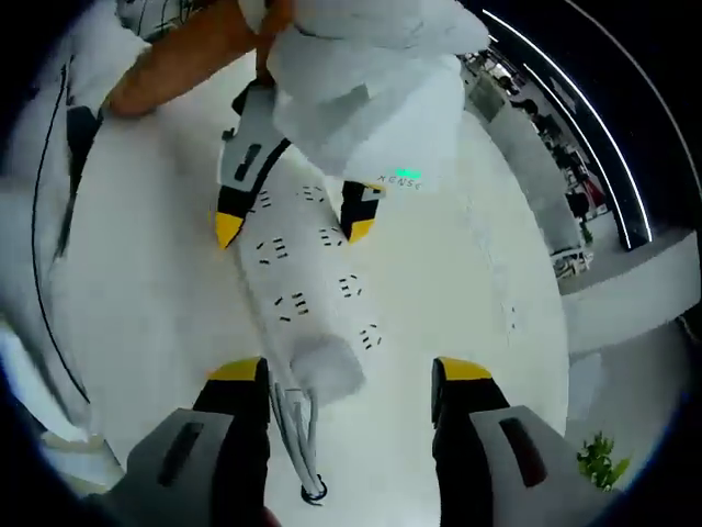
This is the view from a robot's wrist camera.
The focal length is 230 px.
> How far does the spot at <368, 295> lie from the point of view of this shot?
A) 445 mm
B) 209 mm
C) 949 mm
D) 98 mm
B) 209 mm
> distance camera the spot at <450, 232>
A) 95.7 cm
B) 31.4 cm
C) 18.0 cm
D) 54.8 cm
B) 31.4 cm
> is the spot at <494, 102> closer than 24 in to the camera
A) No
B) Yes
A) No
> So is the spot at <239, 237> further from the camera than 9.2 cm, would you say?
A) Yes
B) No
A) Yes
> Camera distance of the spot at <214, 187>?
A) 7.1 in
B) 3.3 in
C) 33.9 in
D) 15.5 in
A) 7.1 in
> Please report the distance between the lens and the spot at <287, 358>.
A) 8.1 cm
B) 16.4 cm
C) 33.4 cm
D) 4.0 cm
B) 16.4 cm
